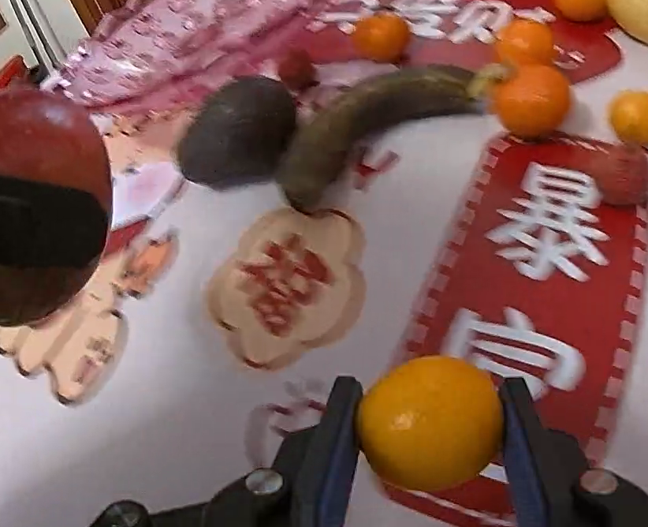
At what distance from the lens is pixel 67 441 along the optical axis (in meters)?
0.231

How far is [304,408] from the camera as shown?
201 mm

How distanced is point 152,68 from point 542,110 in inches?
13.96

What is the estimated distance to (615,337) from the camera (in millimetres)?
171

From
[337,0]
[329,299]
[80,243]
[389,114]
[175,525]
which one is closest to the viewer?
[175,525]

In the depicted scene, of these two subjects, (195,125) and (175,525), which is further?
(195,125)

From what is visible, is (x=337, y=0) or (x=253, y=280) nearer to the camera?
(x=253, y=280)

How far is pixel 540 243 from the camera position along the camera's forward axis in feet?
0.680

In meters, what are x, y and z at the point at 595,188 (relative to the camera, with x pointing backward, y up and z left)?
(-0.212, 0.038, -0.135)

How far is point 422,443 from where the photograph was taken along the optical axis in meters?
0.095

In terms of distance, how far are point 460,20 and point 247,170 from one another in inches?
8.30

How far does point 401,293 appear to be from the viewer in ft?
0.711

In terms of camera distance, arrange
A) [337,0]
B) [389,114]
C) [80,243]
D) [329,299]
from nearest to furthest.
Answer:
1. [80,243]
2. [329,299]
3. [389,114]
4. [337,0]

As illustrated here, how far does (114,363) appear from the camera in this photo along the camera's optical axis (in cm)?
24.9

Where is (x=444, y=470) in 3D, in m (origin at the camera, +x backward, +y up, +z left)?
(-0.095, -0.045, -0.024)

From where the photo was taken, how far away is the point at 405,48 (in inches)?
12.37

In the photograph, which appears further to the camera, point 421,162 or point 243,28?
point 243,28

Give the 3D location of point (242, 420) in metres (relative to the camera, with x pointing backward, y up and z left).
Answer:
(-0.207, -0.069, 0.039)

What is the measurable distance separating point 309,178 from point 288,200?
0.63 inches

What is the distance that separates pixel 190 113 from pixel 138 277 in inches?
5.99

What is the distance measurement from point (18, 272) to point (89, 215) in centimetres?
2.7

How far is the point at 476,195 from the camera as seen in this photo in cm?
23.5

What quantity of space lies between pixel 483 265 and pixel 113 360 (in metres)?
0.203
